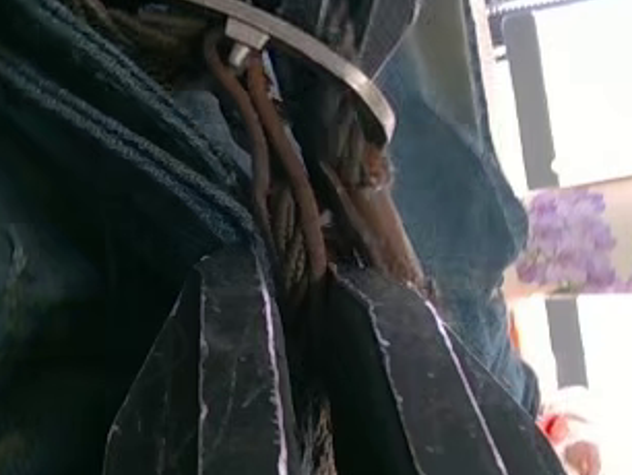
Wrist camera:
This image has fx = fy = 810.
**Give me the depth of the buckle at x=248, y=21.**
94 millimetres

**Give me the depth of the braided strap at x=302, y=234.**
99 millimetres

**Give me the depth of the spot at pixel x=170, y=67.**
97 millimetres

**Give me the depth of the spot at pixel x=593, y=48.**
734 millimetres

